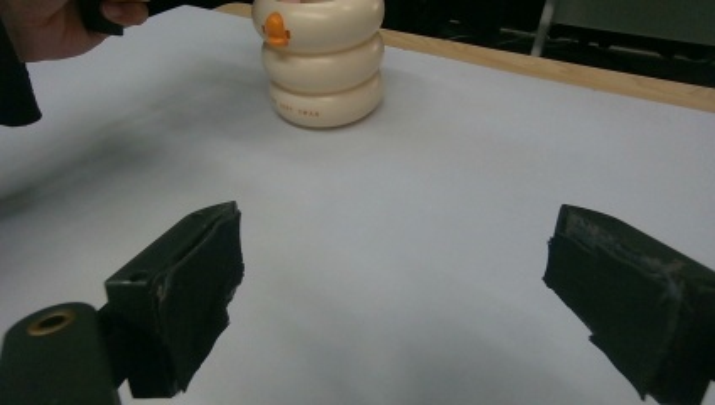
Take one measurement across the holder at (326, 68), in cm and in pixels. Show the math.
Actual size ~ 9.2 cm
Edges: (263, 64), (380, 64)
Size in pixels = 380 - 263 = 117 px
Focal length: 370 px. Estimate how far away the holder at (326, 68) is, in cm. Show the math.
Depth = focal length * actual size / size in pixels = 370 * 9.2 / 117 = 29.1 cm
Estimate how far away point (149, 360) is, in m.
0.06
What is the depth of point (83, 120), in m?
0.34
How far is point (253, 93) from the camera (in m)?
0.37
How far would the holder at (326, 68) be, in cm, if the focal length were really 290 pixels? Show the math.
Depth = focal length * actual size / size in pixels = 290 * 9.2 / 117 = 22.8 cm
